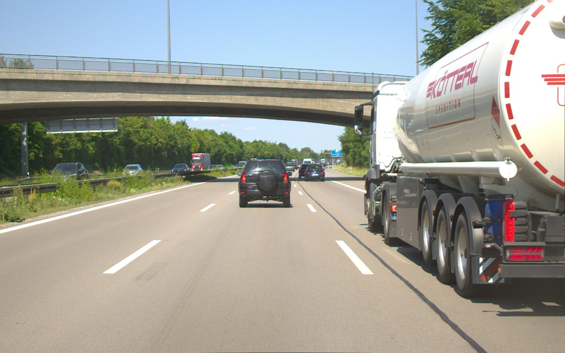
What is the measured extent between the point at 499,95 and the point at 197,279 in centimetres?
507

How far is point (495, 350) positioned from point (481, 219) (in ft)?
8.33

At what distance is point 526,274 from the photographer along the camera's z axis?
9.60 metres

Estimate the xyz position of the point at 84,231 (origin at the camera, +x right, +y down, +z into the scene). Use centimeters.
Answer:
(-434, 129, 2237)

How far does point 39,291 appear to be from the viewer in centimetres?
1189

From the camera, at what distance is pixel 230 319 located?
9.88m

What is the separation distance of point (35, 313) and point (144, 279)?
291 centimetres

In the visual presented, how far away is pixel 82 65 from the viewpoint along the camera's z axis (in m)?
70.8

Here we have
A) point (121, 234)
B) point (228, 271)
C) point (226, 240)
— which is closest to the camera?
point (228, 271)

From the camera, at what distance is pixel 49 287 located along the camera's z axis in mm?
12347

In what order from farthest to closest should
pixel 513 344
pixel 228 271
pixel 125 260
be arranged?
pixel 125 260 > pixel 228 271 > pixel 513 344

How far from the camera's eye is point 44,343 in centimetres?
852

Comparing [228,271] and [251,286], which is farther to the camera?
[228,271]

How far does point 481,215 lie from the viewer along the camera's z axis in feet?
34.6

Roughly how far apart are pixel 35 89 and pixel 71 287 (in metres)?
58.9

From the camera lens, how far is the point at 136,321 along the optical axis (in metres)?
9.73

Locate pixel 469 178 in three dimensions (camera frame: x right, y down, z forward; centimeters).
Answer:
(220, 6, 1175)

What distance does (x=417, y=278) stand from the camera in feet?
44.9

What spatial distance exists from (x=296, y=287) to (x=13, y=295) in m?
3.39

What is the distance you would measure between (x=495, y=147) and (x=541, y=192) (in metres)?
1.29

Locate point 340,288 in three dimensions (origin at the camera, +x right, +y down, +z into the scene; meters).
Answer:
(0.74, 1.40, 12.33)

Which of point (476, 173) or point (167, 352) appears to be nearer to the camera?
point (167, 352)

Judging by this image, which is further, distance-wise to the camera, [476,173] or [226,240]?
[226,240]
